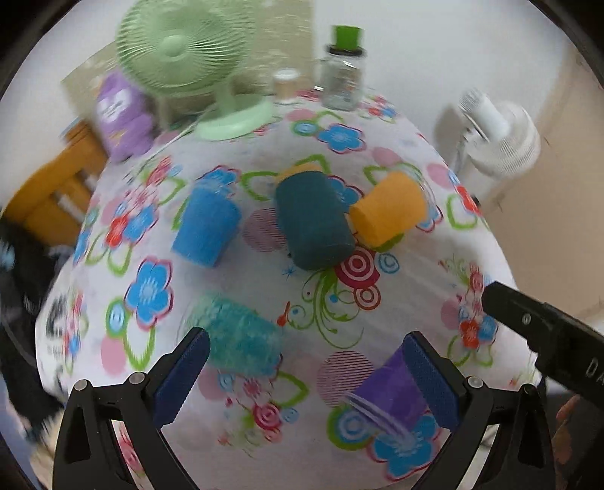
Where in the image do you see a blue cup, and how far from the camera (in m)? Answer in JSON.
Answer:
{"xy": [206, 230], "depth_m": 0.221}

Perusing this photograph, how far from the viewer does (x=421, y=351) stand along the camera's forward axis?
0.291 ft

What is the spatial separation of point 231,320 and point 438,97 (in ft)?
2.640

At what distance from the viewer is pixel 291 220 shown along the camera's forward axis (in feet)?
0.746

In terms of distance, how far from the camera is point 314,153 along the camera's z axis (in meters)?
0.334

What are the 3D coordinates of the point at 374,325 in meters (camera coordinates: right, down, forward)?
(0.072, 0.064, 0.224)

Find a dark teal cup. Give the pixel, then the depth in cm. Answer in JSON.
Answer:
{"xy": [313, 222], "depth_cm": 21.8}

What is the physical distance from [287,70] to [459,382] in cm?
54.4

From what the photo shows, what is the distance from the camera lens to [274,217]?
0.283 meters

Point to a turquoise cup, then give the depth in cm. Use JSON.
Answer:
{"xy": [238, 339], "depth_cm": 16.6}

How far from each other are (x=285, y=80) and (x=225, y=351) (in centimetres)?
47.9

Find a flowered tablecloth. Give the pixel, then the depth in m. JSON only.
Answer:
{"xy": [408, 287], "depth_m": 0.240}

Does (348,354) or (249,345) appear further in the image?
(348,354)

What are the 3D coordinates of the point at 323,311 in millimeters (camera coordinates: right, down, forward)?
(19, 50, 233)

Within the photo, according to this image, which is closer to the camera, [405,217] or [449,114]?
[405,217]

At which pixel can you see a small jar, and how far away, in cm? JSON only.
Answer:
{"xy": [285, 85], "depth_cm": 37.2}

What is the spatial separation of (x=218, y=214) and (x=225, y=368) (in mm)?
149

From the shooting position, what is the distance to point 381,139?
352 millimetres

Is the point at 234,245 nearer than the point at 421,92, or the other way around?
the point at 234,245

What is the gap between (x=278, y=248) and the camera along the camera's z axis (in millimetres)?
265

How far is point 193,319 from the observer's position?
16.2 cm

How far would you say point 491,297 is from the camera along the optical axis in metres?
0.095

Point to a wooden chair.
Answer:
(53,196)
